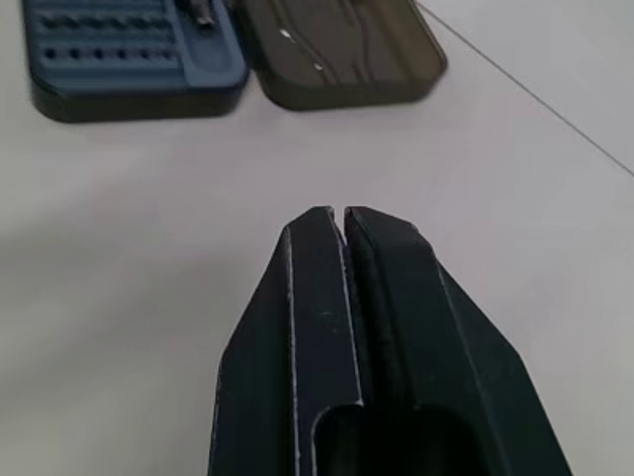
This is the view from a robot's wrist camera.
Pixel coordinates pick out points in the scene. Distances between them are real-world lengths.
Question: how far between the point at [3, 3] and the point at [129, 149]
Round it.
Answer: 0.08 m or so.

Question: Is the point at [623, 167] more remote from the camera than the point at [129, 149]?
Answer: Yes

Question: Which has the larger distance to the camera, the point at [3, 3] or the point at [463, 322]?
Answer: It would be the point at [3, 3].

Question: Depth to the point at [68, 145], please. Round it.
Answer: Estimated at 0.20 m.

Question: the depth at the point at [37, 387]? Round it.
Answer: It's about 0.16 m away.

